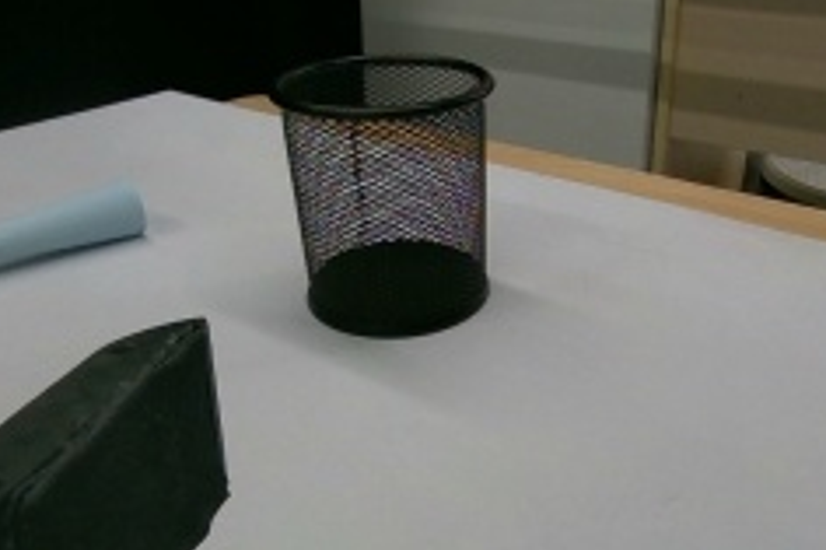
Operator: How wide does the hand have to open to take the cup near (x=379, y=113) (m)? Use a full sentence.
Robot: The real-world width of the cup near (x=379, y=113) is close to 0.077 metres.
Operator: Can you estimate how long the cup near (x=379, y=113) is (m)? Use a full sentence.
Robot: The maximum extent of the cup near (x=379, y=113) is roughly 0.124 metres.
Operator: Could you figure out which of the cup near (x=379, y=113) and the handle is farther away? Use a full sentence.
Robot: Of the cup near (x=379, y=113) and the handle, the camera is farther from the handle.
